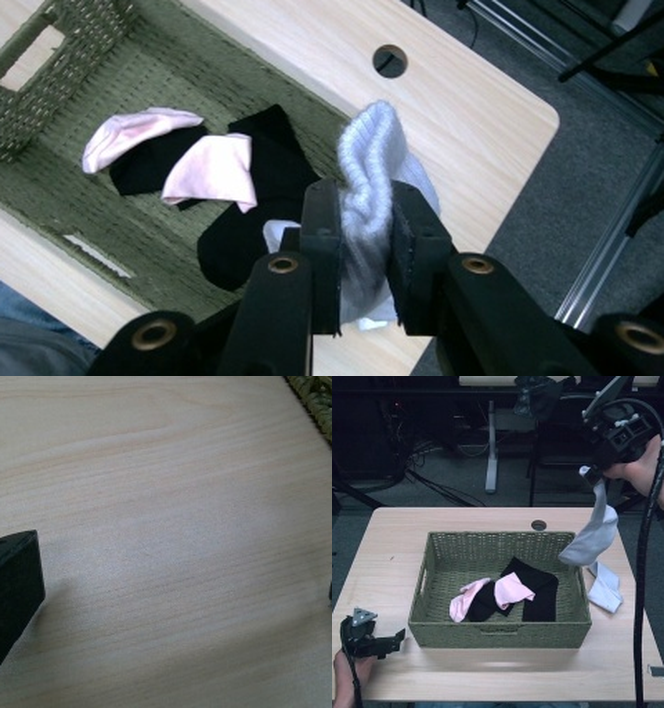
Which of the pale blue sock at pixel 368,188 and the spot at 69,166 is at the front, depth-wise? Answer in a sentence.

The pale blue sock at pixel 368,188 is in front.

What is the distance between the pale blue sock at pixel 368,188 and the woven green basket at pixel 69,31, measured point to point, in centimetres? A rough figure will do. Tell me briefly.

~45 cm

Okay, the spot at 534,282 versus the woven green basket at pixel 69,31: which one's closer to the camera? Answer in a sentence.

The woven green basket at pixel 69,31 is nearer the lens.

